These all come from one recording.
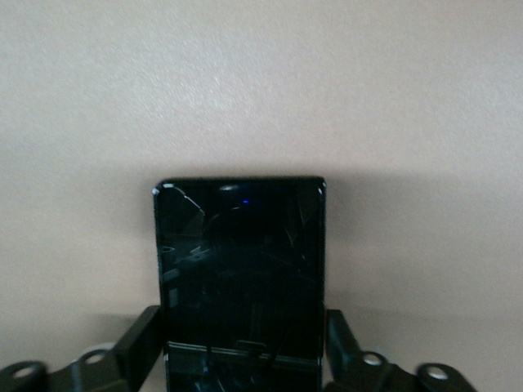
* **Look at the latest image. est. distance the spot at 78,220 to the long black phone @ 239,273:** 7.7 cm
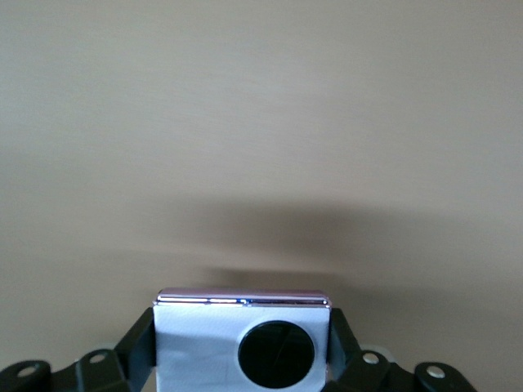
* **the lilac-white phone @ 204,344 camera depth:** 13.9 cm
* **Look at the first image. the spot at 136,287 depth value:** 14.8 cm
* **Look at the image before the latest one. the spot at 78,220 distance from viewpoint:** 14.1 cm
